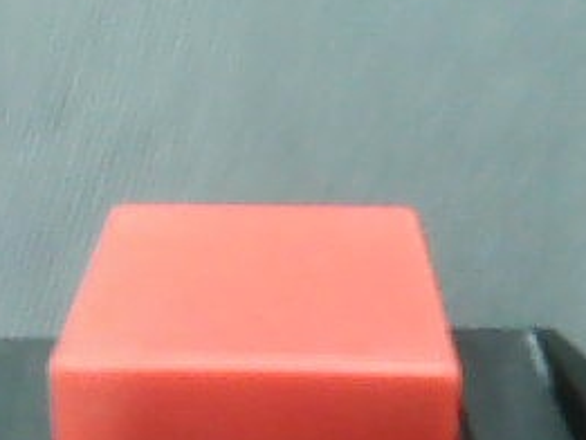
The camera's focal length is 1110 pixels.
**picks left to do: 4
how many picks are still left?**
There are 4 picks left to do.

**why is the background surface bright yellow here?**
It isn't yellow, the background surface is a greyish blue-green.

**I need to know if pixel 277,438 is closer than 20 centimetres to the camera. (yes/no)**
yes

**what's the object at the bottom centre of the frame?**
a red block

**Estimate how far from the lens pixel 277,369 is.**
9.0 centimetres

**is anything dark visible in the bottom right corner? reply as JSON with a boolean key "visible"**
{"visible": true}

